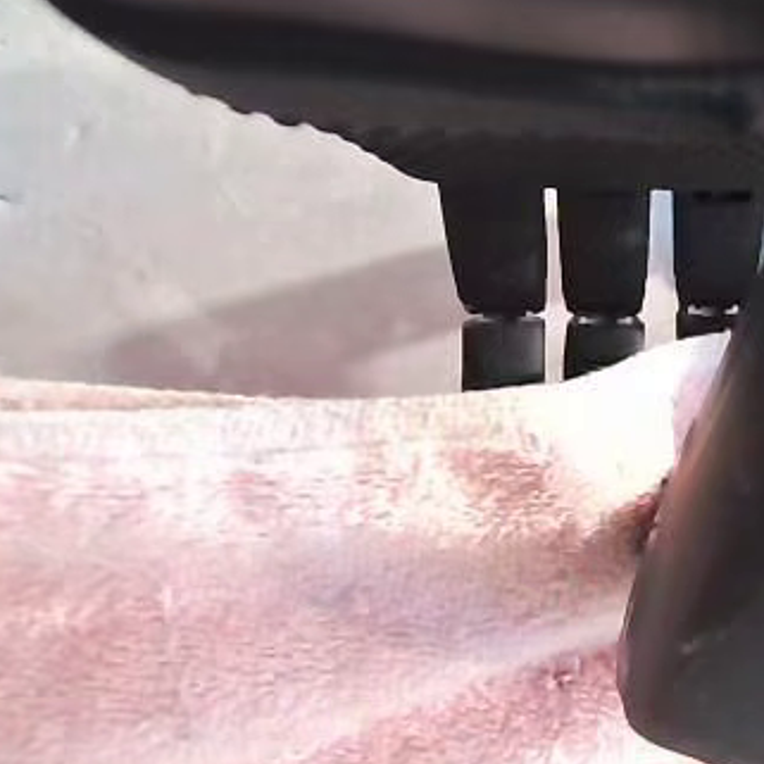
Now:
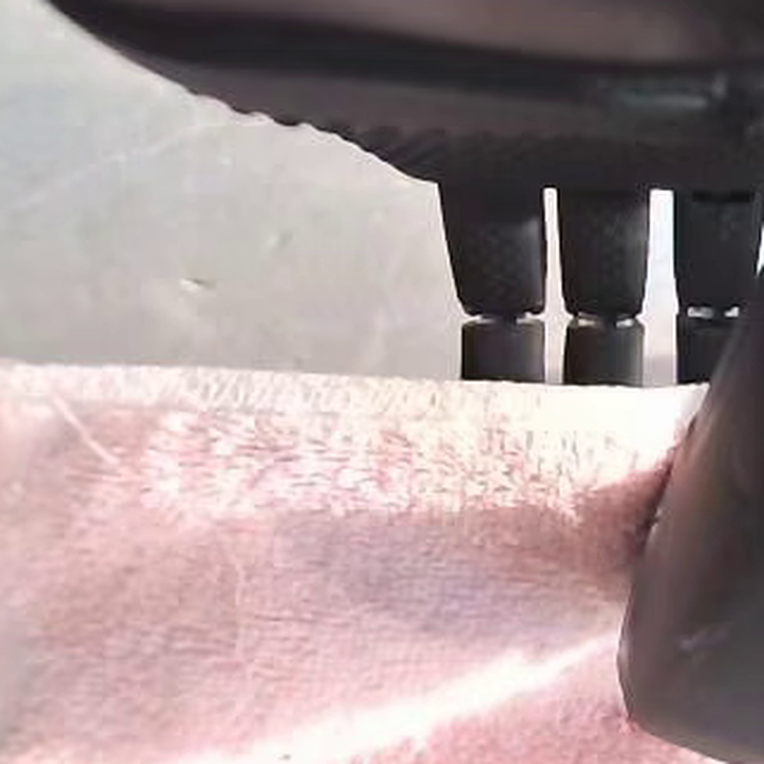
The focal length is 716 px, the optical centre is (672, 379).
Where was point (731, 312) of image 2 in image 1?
moved
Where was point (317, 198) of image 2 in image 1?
moved
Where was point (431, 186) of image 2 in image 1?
on the gripper
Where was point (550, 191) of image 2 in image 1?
on the gripper
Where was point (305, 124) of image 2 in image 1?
on the gripper
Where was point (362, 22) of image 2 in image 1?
on the gripper
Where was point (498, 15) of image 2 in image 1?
on the gripper
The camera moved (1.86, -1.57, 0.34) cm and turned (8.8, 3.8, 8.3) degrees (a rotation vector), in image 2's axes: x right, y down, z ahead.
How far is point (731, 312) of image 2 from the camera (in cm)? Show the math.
In image 1: it moved, so can't triangulate
Depth by eye ≈ 13.7 cm
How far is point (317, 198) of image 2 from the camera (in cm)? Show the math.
In image 1: it moved, so can't triangulate
Depth by eye ≈ 5.0 cm
